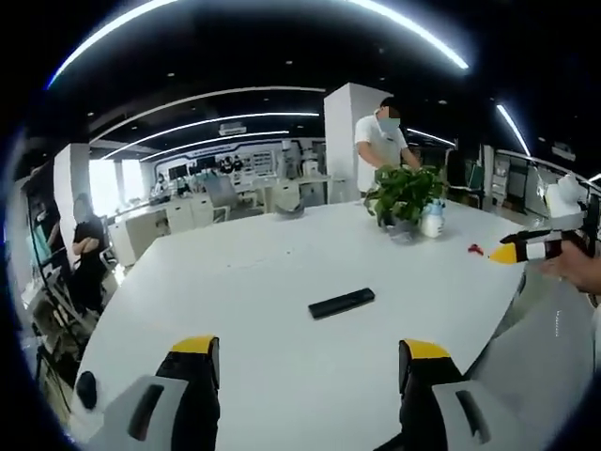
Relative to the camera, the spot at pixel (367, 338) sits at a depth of 324 millimeters.
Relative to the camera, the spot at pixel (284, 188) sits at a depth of 2840 millimeters.
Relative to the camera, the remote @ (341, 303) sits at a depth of 414 millimeters.
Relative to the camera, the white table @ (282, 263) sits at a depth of 611 millimeters.
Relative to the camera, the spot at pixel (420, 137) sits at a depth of 4174 millimeters.
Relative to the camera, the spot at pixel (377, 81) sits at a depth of 2362 millimeters.
